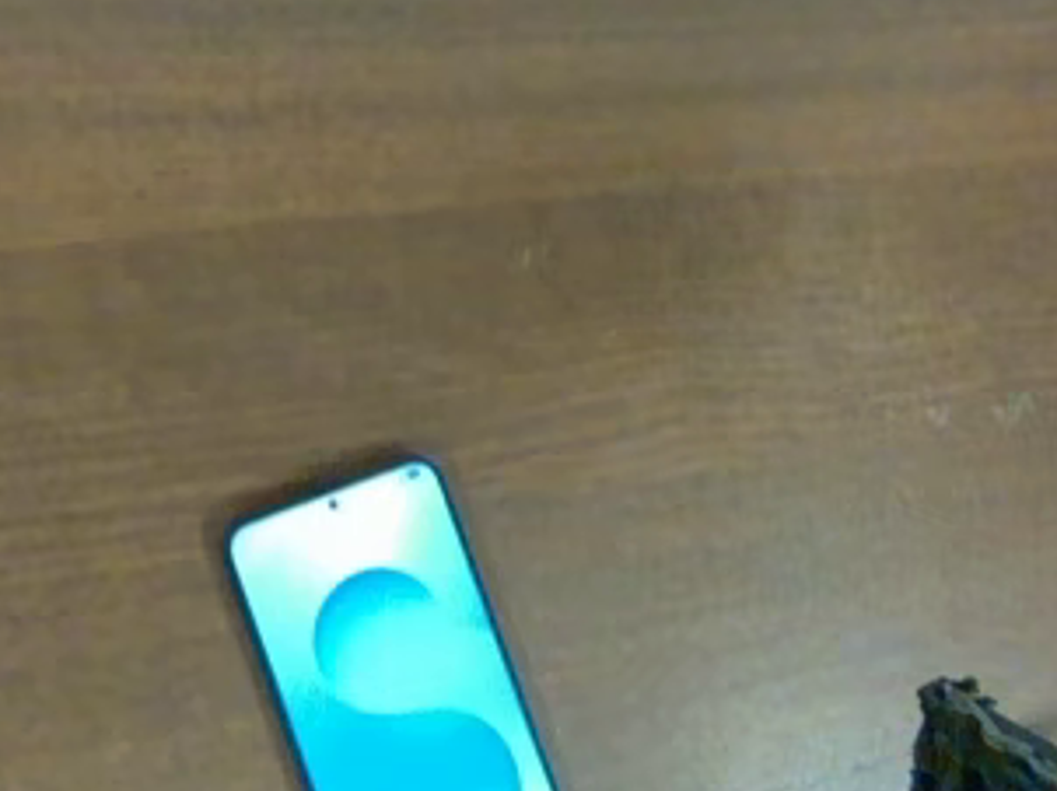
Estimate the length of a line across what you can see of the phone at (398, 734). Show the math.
Physical span ≈ 7.4 cm
Edges: (302, 769), (519, 691)
Span in the image = √((519 − 302)² + (769 − 691)²) = 231 px
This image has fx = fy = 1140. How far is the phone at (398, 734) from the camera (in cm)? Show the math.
Distance from the camera = focal length × physical span ÷ span in the image = 1140 × 7.4 ÷ 231 = 36.5 cm
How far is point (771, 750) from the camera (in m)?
0.402
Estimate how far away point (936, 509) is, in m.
0.441
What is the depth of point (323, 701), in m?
0.351
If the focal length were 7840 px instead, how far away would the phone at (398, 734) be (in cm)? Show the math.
Distance from the camera = focal length × physical span ÷ span in the image = 7840 × 7.4 ÷ 231 = 251.2 cm
